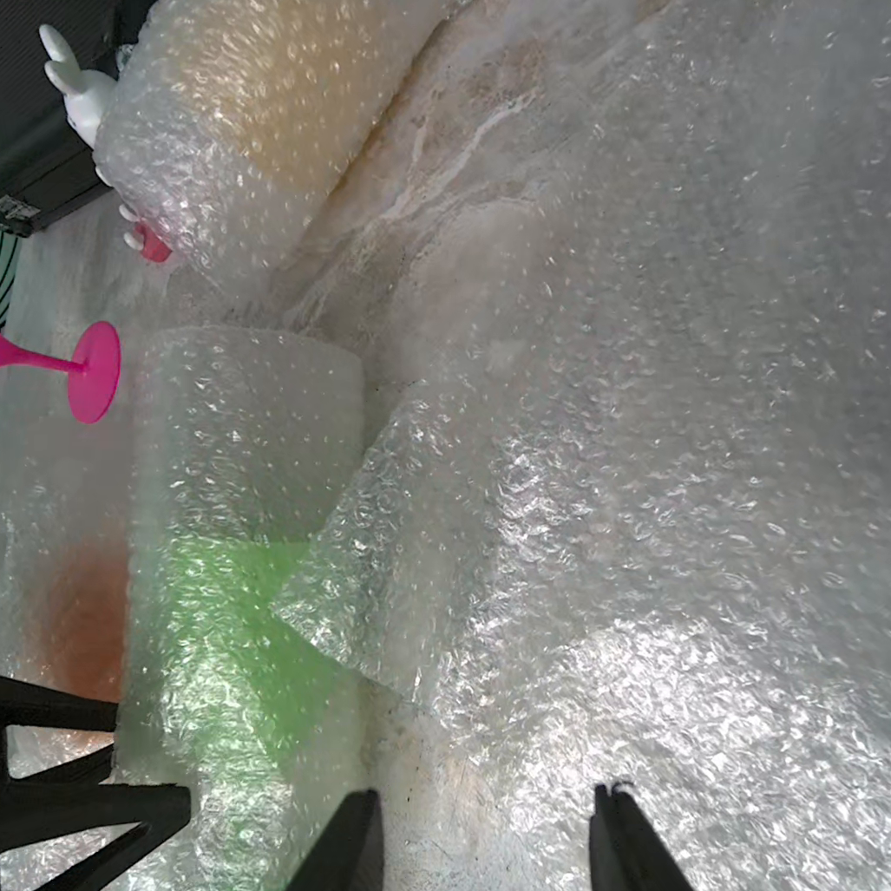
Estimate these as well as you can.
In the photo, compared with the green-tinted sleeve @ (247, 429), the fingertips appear lower.
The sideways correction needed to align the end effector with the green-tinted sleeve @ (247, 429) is 9.7 cm to the left.
